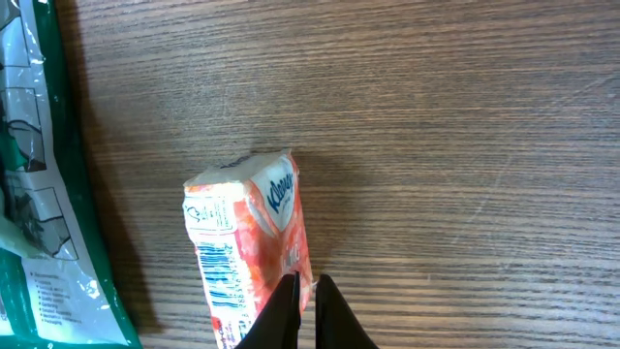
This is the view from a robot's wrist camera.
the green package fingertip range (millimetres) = 165
